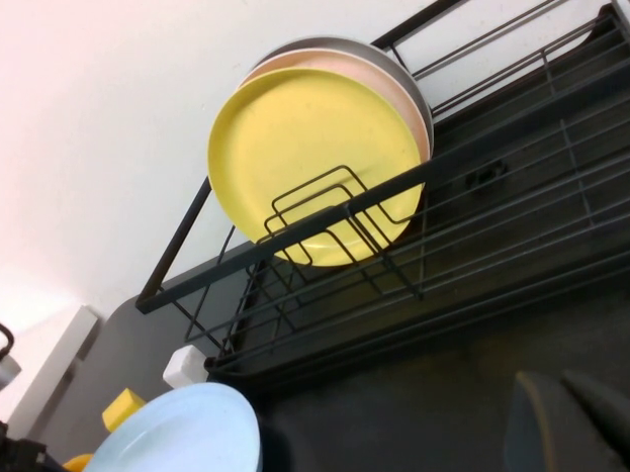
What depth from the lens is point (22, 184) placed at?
2.790 ft

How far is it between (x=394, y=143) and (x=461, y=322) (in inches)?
6.54

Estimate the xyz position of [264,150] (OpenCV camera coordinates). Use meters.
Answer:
(-0.046, -0.078, 0.555)

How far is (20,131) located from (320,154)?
1.506 ft

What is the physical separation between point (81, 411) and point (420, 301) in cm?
46.6

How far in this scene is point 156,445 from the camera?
0.56m

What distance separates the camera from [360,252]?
0.57m

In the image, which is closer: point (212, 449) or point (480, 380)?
point (480, 380)

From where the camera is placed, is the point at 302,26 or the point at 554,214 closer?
the point at 554,214

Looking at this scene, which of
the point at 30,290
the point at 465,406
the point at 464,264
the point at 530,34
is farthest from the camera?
the point at 30,290

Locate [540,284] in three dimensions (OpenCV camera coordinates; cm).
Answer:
(15.7, 3.4, 43.1)

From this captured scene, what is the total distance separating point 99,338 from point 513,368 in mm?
635

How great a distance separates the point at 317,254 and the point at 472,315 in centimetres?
18.1

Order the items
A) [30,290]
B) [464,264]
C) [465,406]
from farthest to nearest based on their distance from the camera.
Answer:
[30,290]
[464,264]
[465,406]

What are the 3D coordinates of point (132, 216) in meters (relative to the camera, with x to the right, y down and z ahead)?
(-0.257, -0.027, 0.868)

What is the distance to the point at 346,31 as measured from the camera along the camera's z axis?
0.67 metres

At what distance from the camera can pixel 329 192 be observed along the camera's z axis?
561mm

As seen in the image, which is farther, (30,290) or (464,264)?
(30,290)

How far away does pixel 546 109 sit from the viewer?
13.98 inches

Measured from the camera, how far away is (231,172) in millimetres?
570

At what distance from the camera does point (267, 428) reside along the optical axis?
1.627 ft

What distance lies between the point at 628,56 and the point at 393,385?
369 mm

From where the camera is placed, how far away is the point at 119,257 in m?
0.92
